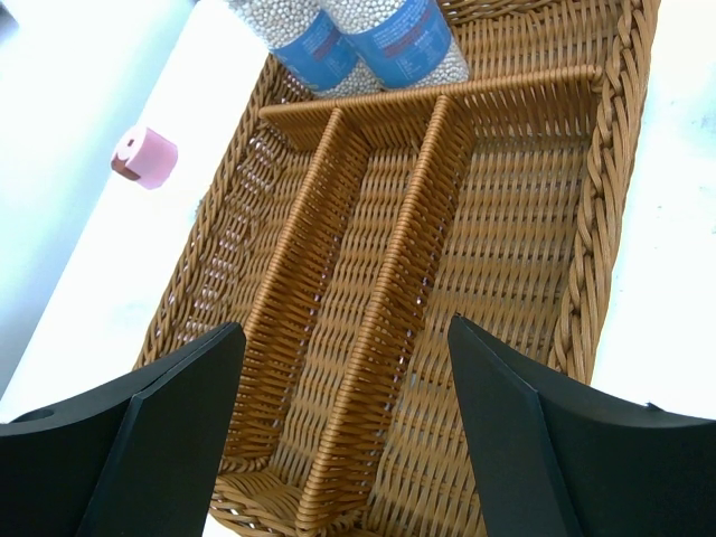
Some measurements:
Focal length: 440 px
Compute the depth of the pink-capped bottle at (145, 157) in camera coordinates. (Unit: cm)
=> 36.2
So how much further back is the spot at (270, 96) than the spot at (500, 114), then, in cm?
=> 11.4
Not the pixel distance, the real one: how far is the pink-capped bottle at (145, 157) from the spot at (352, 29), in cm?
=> 20.6
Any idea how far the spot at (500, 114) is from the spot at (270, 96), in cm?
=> 20.5
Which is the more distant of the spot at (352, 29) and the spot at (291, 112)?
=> spot at (291, 112)
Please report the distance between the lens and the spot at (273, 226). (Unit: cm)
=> 38.1
